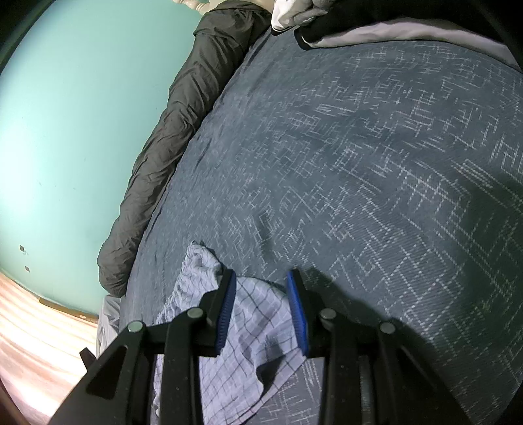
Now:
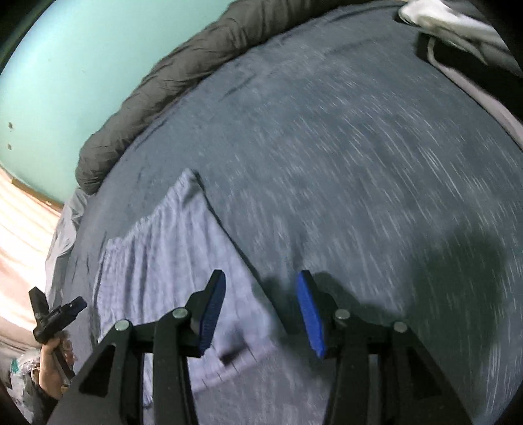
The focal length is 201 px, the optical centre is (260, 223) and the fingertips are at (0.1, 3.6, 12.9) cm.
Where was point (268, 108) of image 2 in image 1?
[224, 156]
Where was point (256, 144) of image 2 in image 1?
[222, 183]
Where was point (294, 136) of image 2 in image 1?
[242, 162]
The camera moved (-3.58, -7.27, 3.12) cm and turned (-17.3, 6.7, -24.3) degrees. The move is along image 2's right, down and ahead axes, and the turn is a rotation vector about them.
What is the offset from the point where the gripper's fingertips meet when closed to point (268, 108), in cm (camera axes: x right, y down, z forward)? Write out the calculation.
Match in image 1: (224, 156)
Lens distortion: too large to triangulate
Depth by eye ≈ 24.7 cm
Right of the camera ≈ 1.1 cm
Down from the camera ≈ -16.1 cm
Offset = (right, down, depth) - fingertips = (1.1, -16.1, 24.7) - (0.1, 3.6, 12.9) = (1.0, -19.7, 11.8) cm
Between the fingers? no
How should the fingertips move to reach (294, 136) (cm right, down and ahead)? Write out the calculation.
Match in image 1: (242, 162)
Lens distortion: too large to triangulate
Depth by eye ≈ 19.2 cm
Right of the camera ≈ 3.5 cm
Down from the camera ≈ -9.1 cm
Offset = (right, down, depth) - fingertips = (3.5, -9.1, 19.2) - (0.1, 3.6, 12.9) = (3.4, -12.7, 6.3) cm
Between the fingers? no
